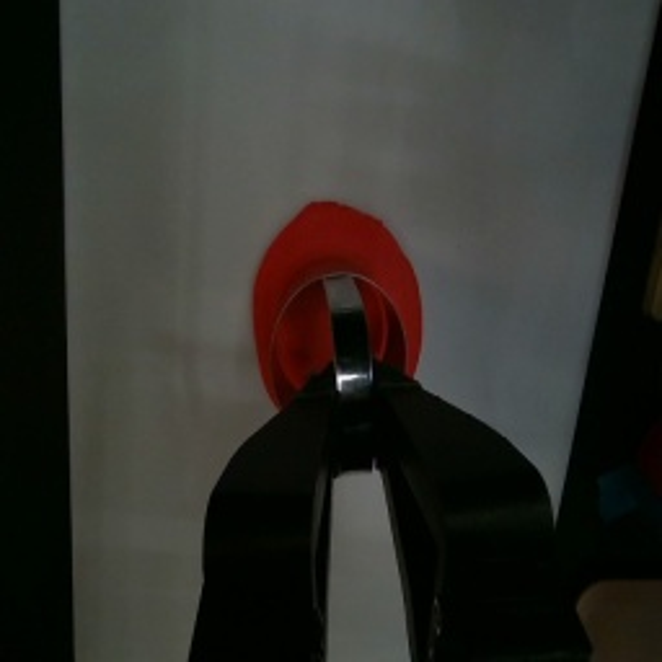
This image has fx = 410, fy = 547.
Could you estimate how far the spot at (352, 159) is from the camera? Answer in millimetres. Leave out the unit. 207
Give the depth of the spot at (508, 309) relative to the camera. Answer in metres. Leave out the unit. 0.226
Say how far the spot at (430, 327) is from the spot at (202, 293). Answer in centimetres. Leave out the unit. 12.4
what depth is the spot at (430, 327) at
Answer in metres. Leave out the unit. 0.225
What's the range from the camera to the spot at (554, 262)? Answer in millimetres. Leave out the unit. 223
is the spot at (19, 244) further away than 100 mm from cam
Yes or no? Yes
